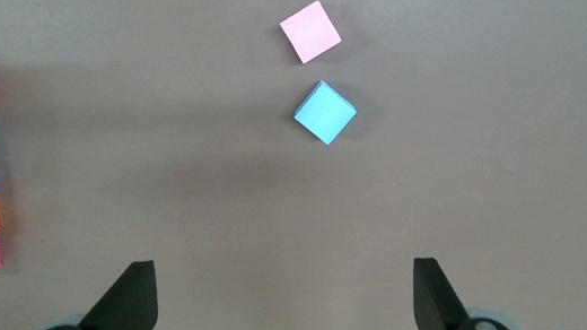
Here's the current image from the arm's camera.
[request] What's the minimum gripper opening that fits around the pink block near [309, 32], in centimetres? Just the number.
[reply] 6
